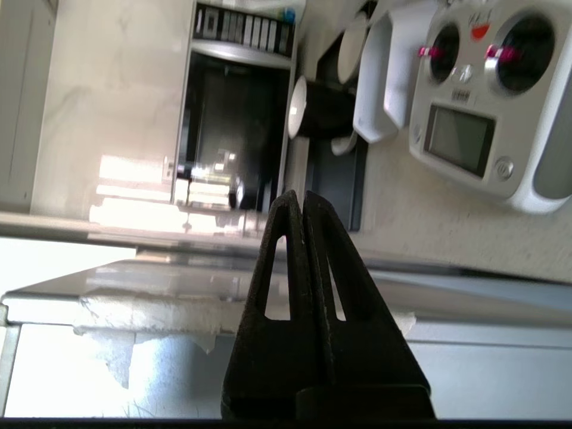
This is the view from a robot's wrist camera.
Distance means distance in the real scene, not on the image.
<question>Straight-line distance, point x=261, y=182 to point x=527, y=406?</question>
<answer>82 cm</answer>
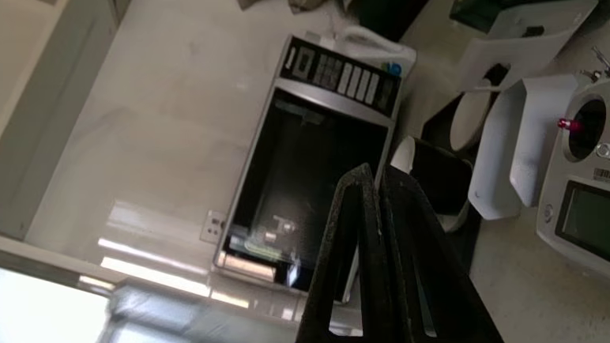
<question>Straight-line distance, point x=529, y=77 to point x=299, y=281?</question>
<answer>60 cm</answer>
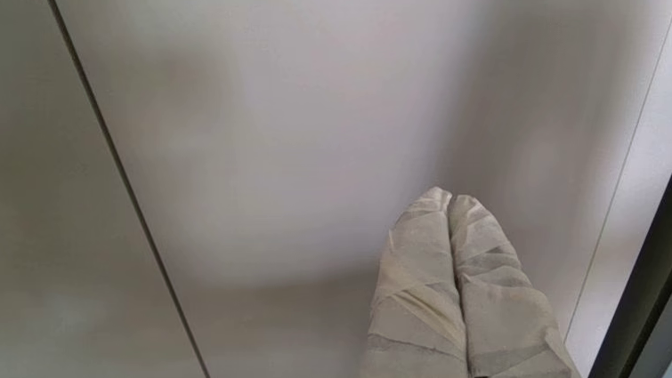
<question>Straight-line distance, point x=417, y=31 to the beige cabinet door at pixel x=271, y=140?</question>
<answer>14 cm</answer>
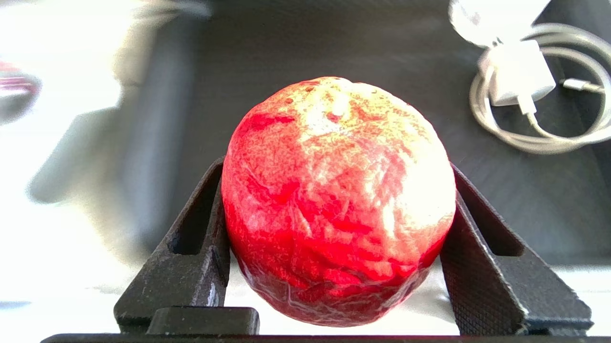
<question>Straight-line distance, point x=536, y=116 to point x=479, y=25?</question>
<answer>10 cm</answer>
